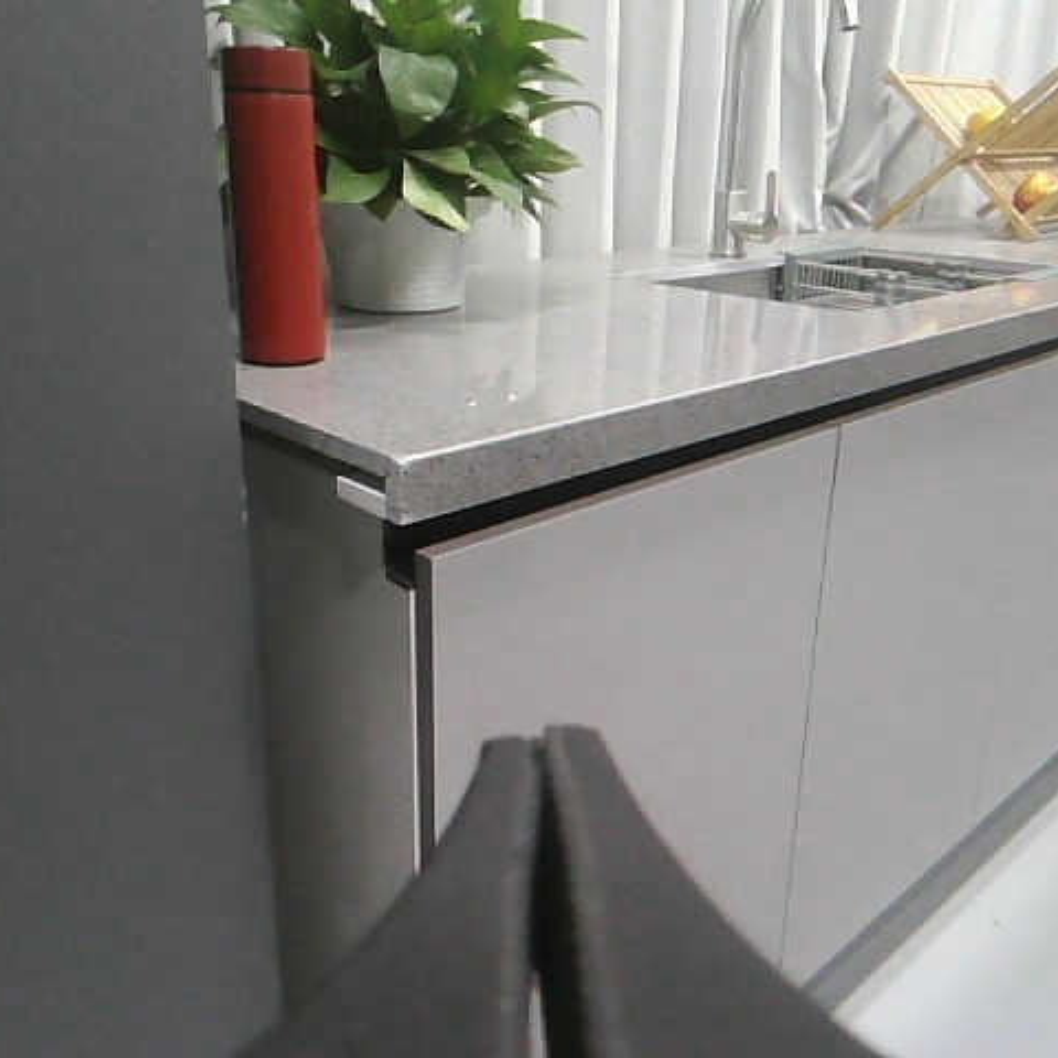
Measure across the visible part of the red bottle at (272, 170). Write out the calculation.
Real span ~ 24.4 cm
Edge pixels: (265, 45), (285, 364)
Span in pixels = sqrt((285 - 265)**2 + (364 - 45)**2) = 320 px
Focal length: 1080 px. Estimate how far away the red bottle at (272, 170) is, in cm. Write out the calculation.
Distance from the camera = focal length * real span / span in pixels = 1080 * 24.4 / 320 = 82.3 cm
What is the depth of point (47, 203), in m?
0.54
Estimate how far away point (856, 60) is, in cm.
213.6
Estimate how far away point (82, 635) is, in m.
0.60
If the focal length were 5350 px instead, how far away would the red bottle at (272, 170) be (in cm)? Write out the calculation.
Distance from the camera = focal length * real span / span in pixels = 5350 * 24.4 / 320 = 407.9 cm
